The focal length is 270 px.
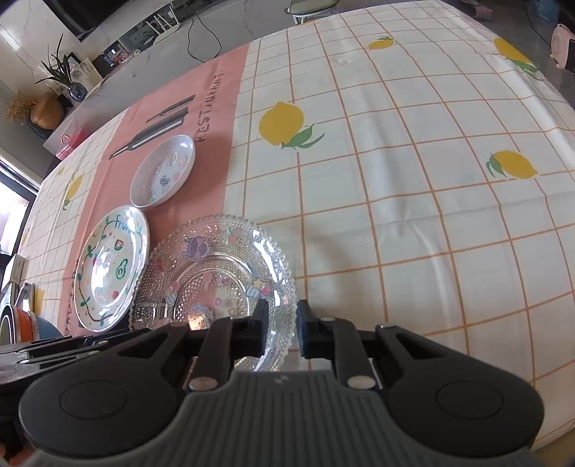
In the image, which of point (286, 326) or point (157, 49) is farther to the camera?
point (157, 49)

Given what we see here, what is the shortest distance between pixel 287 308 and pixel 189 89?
402 millimetres

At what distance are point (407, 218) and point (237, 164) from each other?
163 mm

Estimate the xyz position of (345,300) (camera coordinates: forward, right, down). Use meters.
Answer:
(0.165, 0.039, 0.037)

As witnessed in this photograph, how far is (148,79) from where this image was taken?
140.8cm

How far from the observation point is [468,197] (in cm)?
15.9

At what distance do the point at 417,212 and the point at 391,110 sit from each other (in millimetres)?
111

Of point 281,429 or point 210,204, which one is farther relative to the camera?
point 210,204

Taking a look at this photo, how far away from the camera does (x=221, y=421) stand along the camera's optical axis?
0.044 metres

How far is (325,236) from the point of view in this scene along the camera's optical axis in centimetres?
18.7

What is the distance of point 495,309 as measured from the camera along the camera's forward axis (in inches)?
4.94

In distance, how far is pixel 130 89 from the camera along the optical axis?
143.9cm

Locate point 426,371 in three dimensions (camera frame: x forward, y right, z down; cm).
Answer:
(5.7, 3.7, 3.4)

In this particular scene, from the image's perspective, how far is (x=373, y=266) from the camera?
0.548ft

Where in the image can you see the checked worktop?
(413, 201)

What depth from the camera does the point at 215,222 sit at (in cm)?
18.7

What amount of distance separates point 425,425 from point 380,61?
33.6 cm
